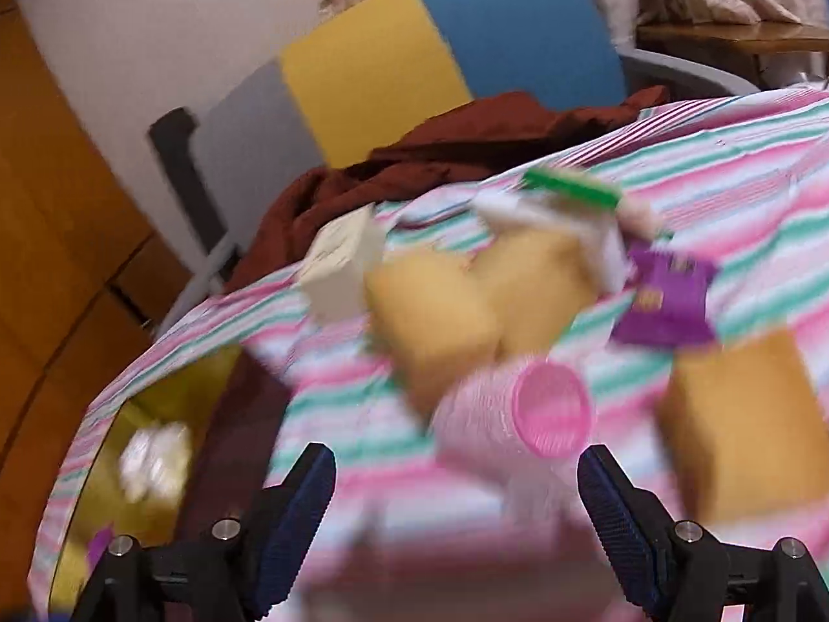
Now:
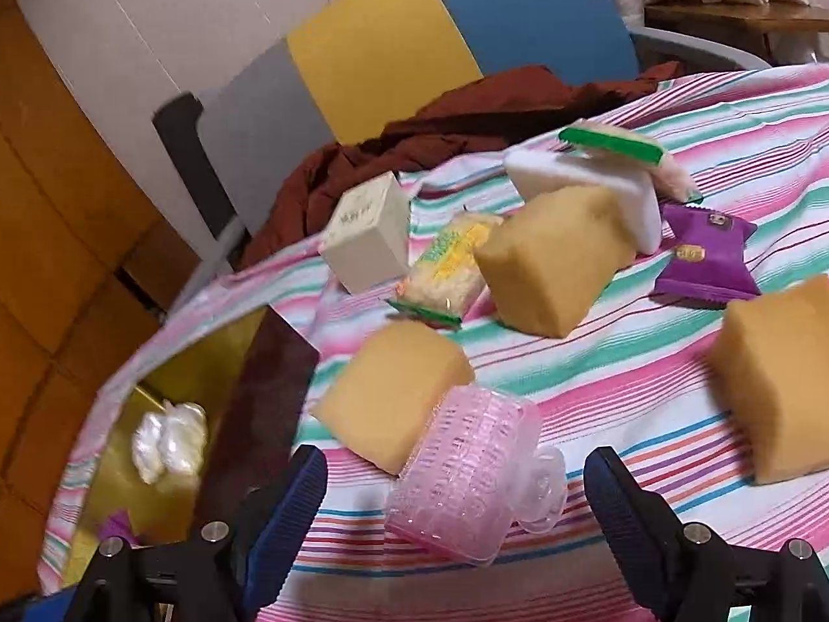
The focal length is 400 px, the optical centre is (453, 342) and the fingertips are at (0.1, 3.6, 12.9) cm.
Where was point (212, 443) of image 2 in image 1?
[192, 469]
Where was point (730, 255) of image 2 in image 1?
[690, 300]
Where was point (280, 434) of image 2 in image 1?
[255, 466]
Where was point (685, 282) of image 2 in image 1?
[641, 329]
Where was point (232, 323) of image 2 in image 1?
[216, 347]
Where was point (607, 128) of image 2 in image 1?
[570, 172]
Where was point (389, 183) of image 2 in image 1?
[365, 219]
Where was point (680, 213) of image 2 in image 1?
[645, 254]
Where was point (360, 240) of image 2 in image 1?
[334, 276]
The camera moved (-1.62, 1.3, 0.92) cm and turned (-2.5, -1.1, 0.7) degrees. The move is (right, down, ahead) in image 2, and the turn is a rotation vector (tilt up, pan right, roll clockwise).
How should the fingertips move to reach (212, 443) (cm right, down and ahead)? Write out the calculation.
Same point in image 1: (192, 469)
Lens distortion: too large to triangulate
Depth by eye: about 17.1 cm
Right of the camera: about -12.2 cm
Down from the camera: about 5.1 cm
From the fingertips = (right, down, depth) - fingertips = (-12.2, 5.1, 17.1) - (0.1, 3.6, 12.9) = (-12.3, 1.5, 4.2) cm
If I closed now, would that point be between the fingertips? no
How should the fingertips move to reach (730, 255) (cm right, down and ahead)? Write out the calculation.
Same point in image 1: (690, 300)
Lens distortion: too large to triangulate
Depth by eye: about 15.2 cm
Right of the camera: about 13.0 cm
Down from the camera: about -4.1 cm
From the fingertips = (right, down, depth) - fingertips = (13.0, -4.1, 15.2) - (0.1, 3.6, 12.9) = (12.9, -7.7, 2.3) cm
If I closed now, would that point be between the fingertips? no
